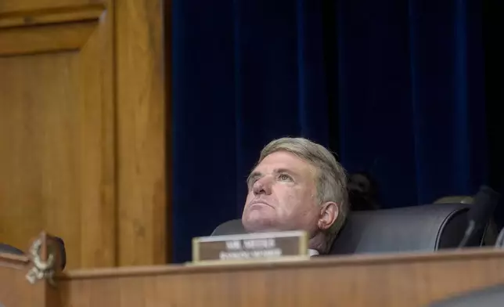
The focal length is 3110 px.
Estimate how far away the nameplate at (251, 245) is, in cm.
612.2
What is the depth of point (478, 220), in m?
6.687
